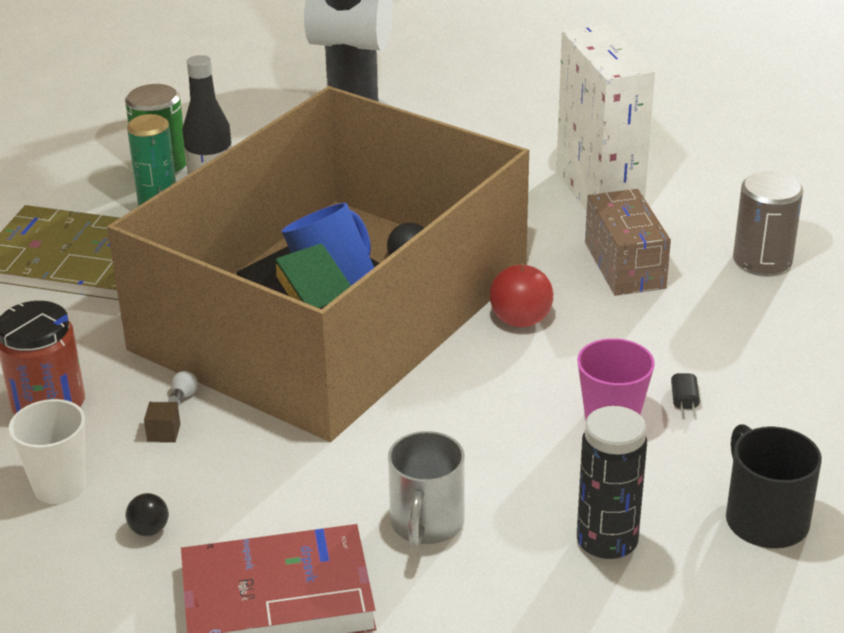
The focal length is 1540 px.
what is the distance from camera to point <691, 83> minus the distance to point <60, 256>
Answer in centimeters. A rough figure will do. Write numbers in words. Thirty-nine centimetres
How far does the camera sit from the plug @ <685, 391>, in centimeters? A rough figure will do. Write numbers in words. One hundred sixty-eight centimetres
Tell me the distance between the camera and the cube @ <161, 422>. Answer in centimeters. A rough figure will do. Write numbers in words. One hundred sixty-four centimetres
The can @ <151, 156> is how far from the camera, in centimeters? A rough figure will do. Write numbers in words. One hundred ninety-six centimetres
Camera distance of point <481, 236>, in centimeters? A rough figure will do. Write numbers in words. One hundred seventy-nine centimetres
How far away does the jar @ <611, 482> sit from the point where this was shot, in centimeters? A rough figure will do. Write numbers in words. One hundred forty-four centimetres
